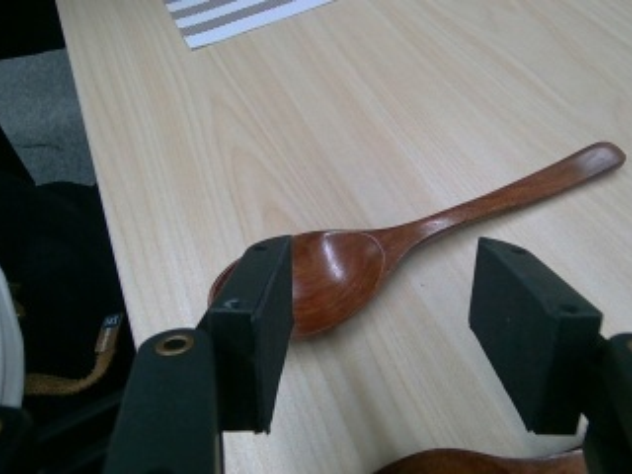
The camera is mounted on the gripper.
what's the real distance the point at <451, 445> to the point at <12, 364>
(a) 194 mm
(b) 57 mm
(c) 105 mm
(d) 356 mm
a
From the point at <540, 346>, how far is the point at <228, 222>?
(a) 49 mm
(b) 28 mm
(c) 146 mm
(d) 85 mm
c
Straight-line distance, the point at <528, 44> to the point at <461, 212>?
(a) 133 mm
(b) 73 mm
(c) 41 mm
a
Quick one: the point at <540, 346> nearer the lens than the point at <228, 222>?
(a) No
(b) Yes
b
